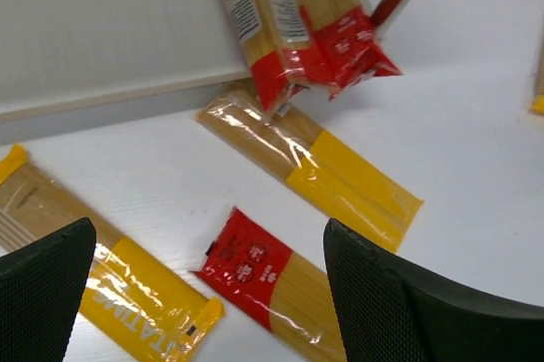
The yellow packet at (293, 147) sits 44.5 cm from the camera.
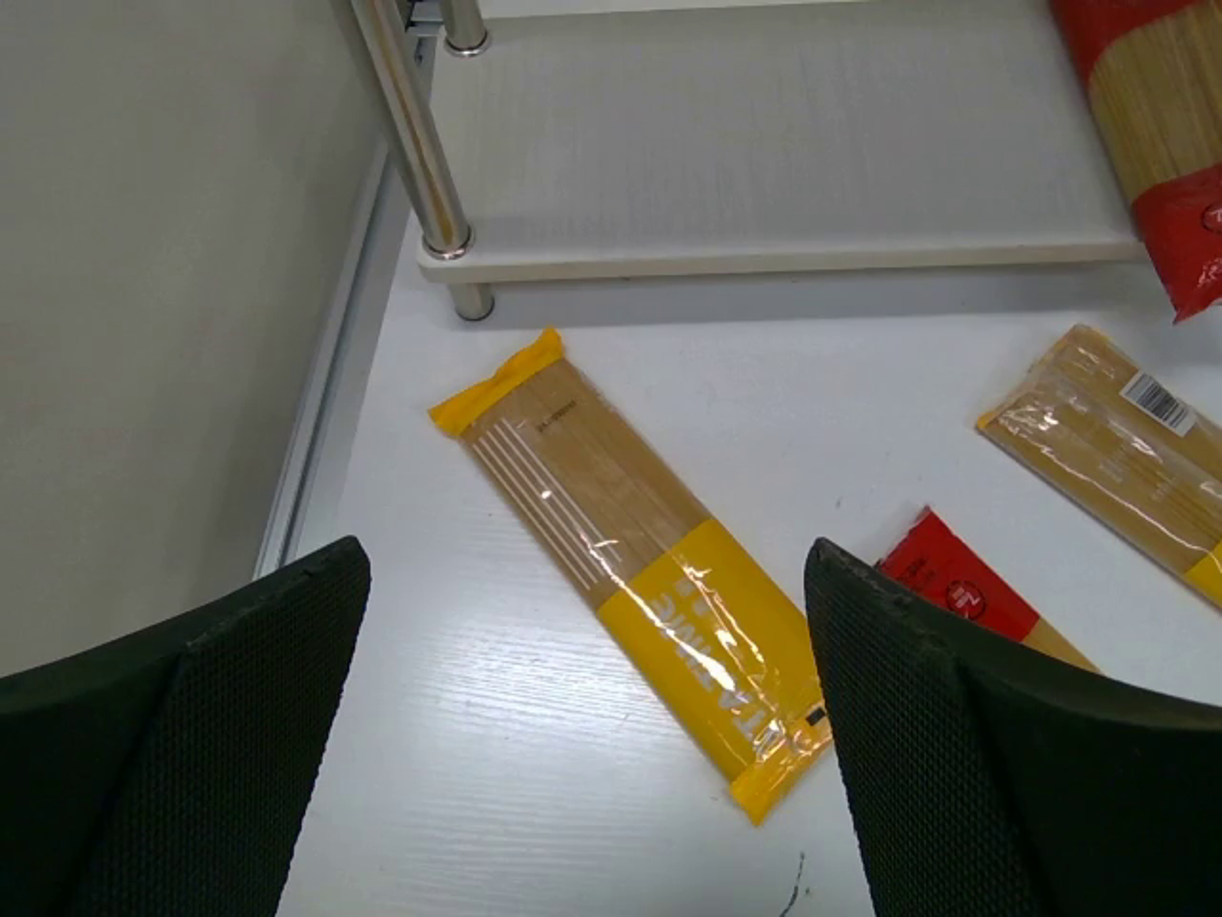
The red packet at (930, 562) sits 39.4 cm from the camera.
